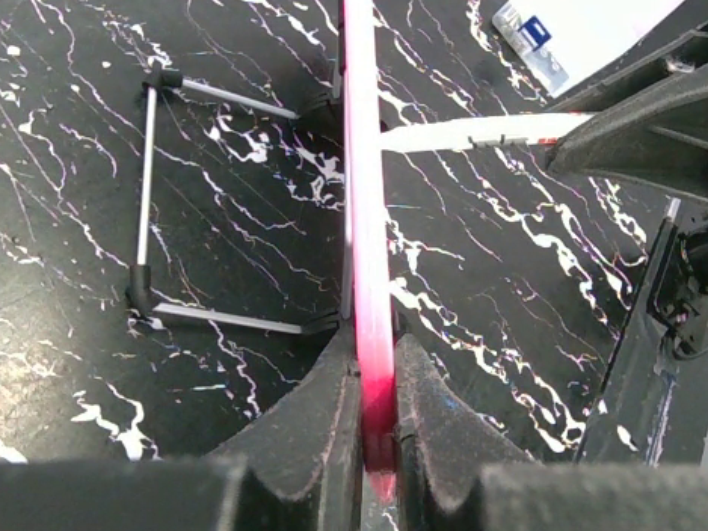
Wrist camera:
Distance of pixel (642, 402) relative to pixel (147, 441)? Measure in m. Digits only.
0.401

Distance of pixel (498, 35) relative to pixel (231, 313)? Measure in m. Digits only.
0.402

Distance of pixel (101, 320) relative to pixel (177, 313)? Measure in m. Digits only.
0.038

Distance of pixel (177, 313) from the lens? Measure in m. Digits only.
0.358

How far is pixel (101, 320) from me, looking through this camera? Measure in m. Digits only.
0.341

